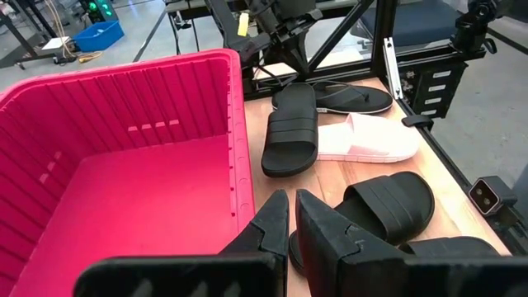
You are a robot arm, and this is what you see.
Which way should the wrist camera pan, right or left, to push the pale pink slide out of the image soonest?
[A] left [B] right
Answer: [A] left
Suppose a sheet of paper hides the photo's right half. Would most of the pale pink slide be hidden?
[A] no [B] yes
Answer: [B] yes
